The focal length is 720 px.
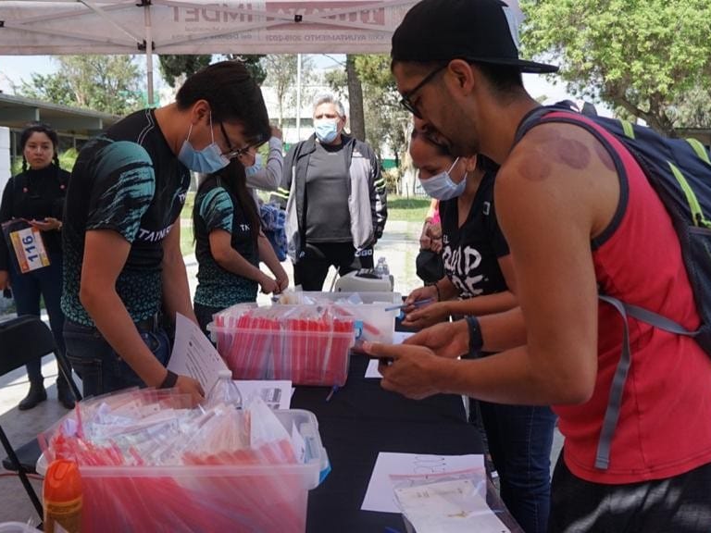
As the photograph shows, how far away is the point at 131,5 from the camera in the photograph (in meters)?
4.50

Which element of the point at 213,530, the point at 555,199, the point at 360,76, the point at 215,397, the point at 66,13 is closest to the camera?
the point at 555,199

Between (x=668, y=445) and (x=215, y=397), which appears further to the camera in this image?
(x=215, y=397)

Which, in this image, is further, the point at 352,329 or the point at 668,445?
the point at 352,329

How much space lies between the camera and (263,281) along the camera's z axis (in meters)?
3.18

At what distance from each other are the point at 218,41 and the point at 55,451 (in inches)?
153

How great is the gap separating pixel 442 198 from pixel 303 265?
9.08ft

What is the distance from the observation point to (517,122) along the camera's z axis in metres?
1.13

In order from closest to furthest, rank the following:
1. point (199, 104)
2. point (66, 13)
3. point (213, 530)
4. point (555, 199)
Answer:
1. point (555, 199)
2. point (213, 530)
3. point (199, 104)
4. point (66, 13)

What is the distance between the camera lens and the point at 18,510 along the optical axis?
3.08m

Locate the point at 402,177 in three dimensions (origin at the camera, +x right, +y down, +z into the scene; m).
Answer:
(2.19, -4.18, 33.73)

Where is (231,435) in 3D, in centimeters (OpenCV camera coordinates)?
(-21, 28, 121)

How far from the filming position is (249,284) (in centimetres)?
311

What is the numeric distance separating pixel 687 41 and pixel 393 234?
469 inches

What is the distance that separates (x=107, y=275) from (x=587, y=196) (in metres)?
1.09

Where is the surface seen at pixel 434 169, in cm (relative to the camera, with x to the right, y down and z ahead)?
(27, -33, 249)

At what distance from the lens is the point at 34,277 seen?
4297 mm

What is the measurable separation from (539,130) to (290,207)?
13.7 ft

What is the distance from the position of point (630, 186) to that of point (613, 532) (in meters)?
0.58

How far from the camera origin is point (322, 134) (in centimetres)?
492

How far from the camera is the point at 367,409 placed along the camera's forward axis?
6.42 feet

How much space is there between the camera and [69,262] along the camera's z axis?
185 centimetres

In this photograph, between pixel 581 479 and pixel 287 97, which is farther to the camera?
pixel 287 97
